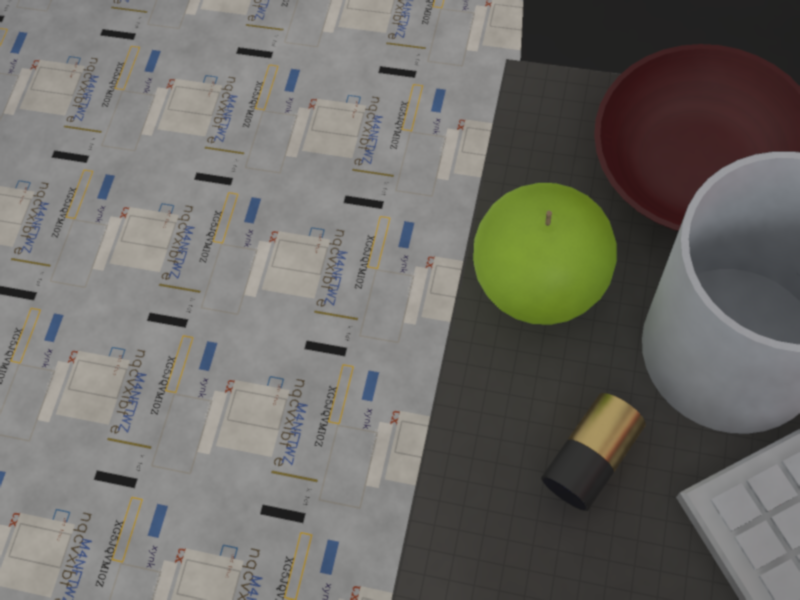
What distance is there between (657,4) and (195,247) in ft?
3.359

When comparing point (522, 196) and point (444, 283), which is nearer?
point (522, 196)

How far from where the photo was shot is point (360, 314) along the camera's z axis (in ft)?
5.048

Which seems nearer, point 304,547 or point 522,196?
point 522,196

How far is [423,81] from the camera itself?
169.7 centimetres

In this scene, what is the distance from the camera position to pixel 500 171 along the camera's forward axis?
55.6cm

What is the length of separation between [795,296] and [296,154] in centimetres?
123.0

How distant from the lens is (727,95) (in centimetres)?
55.3

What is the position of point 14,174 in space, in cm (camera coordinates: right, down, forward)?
(-63.9, -20.8, 168.7)

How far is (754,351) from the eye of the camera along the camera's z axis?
398 millimetres

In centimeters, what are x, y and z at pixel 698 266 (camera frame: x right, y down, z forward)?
(14.9, -1.7, 51.0)

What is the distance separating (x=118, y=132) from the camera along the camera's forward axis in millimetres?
1704

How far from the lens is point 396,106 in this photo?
5.516ft

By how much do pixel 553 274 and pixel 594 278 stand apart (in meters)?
0.022

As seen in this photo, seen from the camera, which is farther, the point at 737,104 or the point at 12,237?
the point at 12,237

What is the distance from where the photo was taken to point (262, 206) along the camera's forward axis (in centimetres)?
162.6

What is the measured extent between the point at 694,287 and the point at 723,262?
122 mm
